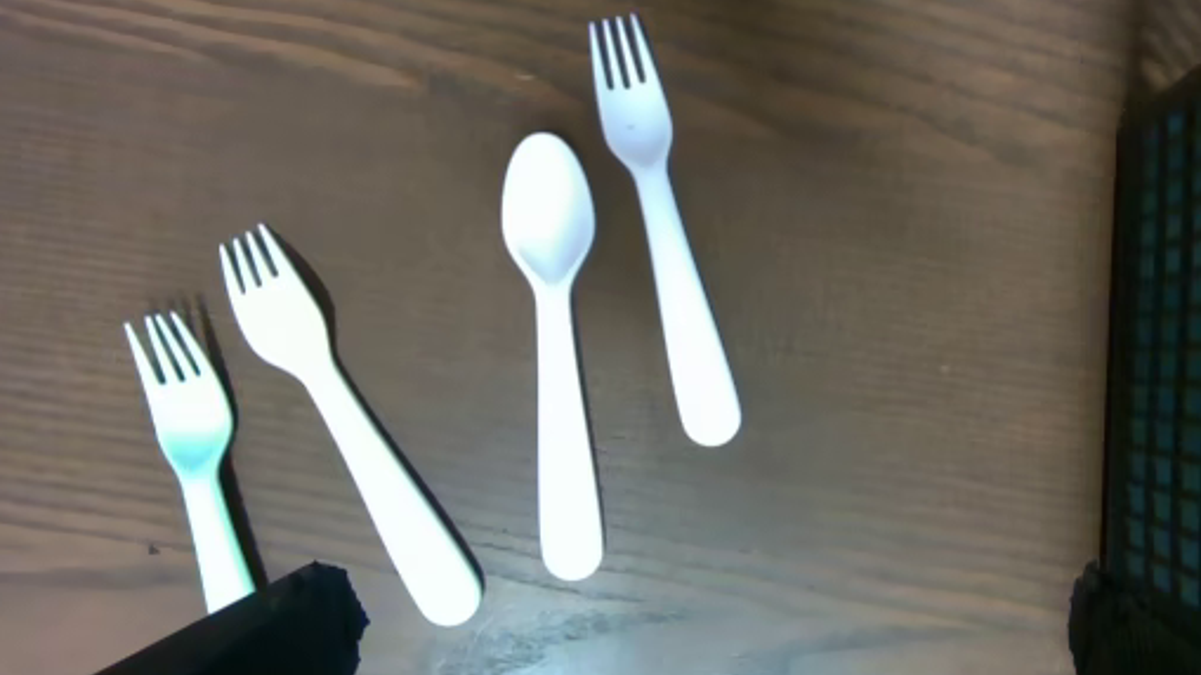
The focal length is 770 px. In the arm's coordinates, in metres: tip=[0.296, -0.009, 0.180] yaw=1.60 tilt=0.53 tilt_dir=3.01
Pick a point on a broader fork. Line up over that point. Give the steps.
Broader fork: pixel (333, 423)
Going straight down, the gripper lands at: (654, 465)
Gap right in the image ~ -0.115 m
Gap up in the image ~ 0.014 m
Image right, in the arm's axes = (cos(yaw), sin(yaw)) = (cos(1.60), sin(1.60)) = (-0.029, 1.000)
Image up, in the arm's axes = (-sin(yaw), cos(yaw)) = (-1.000, -0.029)
Move = gap right * image right + gap up * image up = -0.115 * (-0.029, 1.000) + 0.014 * (-1.000, -0.029) = (-0.011, -0.115) m
Goal = tip + move = (0.296, -0.009) + (-0.011, -0.115) = (0.285, -0.124) m
Distance to move = sqrt((-0.011)**2 + (-0.115)**2) = 0.116 m
Lined up already (within 0.02 m)? 0.116 >= 0.02, so no
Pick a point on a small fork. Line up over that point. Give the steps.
Small fork: pixel (182, 423)
Going straight down, the gripper lands at: (654, 465)
Gap right in the image ~ -0.166 m
Gap up in the image ~ 0.014 m
Image right, in the arm's axes = (cos(yaw), sin(yaw)) = (cos(1.60), sin(1.60)) = (-0.029, 1.000)
Image up, in the arm's axes = (-sin(yaw), cos(yaw)) = (-1.000, -0.029)
Move = gap right * image right + gap up * image up = -0.166 * (-0.029, 1.000) + 0.014 * (-1.000, -0.029) = (-0.009, -0.166) m
Goal = tip + move = (0.296, -0.009) + (-0.009, -0.166) = (0.287, -0.175) m
Distance to move = sqrt((-0.009)**2 + (-0.166)**2) = 0.166 m
Lined up already (within 0.02 m)? 0.166 >= 0.02, so no
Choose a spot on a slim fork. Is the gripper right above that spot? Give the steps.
Slim fork: pixel (664, 244)
Going straight down, the gripper lands at: (654, 465)
Gap right in the image ~ 0.002 m
Gap up in the image ~ 0.082 m
Image right, in the arm's axes = (cos(yaw), sin(yaw)) = (cos(1.60), sin(1.60)) = (-0.029, 1.000)
Image up, in the arm's axes = (-sin(yaw), cos(yaw)) = (-1.000, -0.029)
Move = gap right * image right + gap up * image up = 0.002 * (-0.029, 1.000) + 0.082 * (-1.000, -0.029) = (-0.082, 0.000) m
Goal = tip + move = (0.296, -0.009) + (-0.082, 0.000) = (0.214, -0.009) m
Distance to move = sqrt((-0.082)**2 + 0.000**2) = 0.082 m
Lined up (within 0.02 m)? 0.082 >= 0.02, so no
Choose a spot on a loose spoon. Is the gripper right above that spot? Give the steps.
Loose spoon: pixel (555, 350)
Going straight down, the gripper lands at: (654, 465)
Gap right in the image ~ -0.037 m
Gap up in the image ~ 0.042 m
Image right, in the arm's axes = (cos(yaw), sin(yaw)) = (cos(1.60), sin(1.60)) = (-0.029, 1.000)
Image up, in the arm's axes = (-sin(yaw), cos(yaw)) = (-1.000, -0.029)
Move = gap right * image right + gap up * image up = -0.037 * (-0.029, 1.000) + 0.042 * (-1.000, -0.029) = (-0.041, -0.038) m
Goal = tip + move = (0.296, -0.009) + (-0.041, -0.038) = (0.255, -0.047) m
Distance to move = sqrt((-0.041)**2 + (-0.038)**2) = 0.056 m
Lined up (within 0.02 m)? 0.056 >= 0.02, so no
